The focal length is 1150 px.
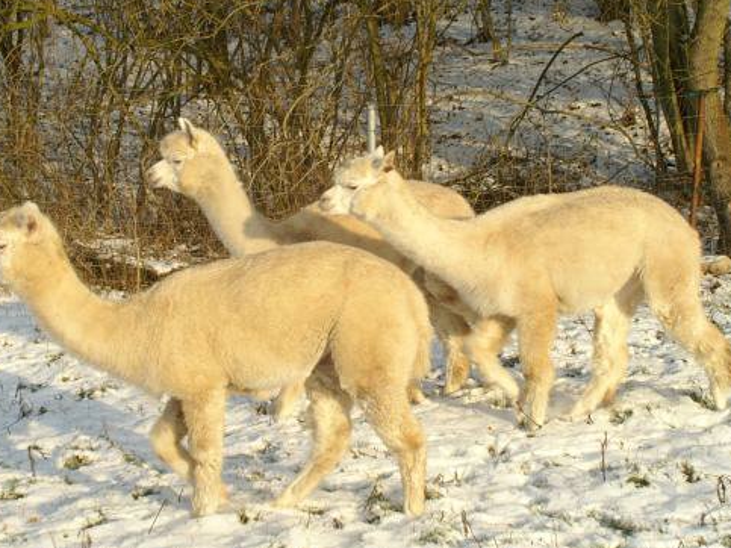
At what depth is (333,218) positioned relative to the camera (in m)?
8.15

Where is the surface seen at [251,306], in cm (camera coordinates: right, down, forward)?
(-55, 16, 556)

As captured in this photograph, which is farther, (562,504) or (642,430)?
(642,430)

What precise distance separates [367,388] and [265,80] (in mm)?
8553

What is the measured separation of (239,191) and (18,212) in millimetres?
3008

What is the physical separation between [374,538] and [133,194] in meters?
7.62

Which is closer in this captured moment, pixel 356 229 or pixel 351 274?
pixel 351 274

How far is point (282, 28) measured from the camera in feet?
45.4

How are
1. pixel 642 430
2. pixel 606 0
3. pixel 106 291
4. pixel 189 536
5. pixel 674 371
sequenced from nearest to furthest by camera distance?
pixel 189 536 → pixel 642 430 → pixel 674 371 → pixel 106 291 → pixel 606 0

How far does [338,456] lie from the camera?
5760 millimetres

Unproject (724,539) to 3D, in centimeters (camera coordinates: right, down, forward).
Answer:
(150, 111, 486)

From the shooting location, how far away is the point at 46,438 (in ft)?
22.9

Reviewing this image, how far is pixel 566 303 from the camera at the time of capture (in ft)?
23.5

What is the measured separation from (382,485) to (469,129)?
1316cm

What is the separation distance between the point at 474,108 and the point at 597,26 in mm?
4659

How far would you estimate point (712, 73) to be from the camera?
1217 cm

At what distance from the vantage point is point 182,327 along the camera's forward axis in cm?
556

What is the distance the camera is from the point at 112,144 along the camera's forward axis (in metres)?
12.8

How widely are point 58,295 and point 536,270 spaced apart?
2.90m

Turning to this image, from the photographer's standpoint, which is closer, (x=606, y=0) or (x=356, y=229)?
(x=356, y=229)

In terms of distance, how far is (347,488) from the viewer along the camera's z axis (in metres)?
5.93

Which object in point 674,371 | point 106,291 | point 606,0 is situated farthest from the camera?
point 606,0

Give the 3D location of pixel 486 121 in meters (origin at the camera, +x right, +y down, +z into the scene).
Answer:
(1.97, -2.47, 18.75)
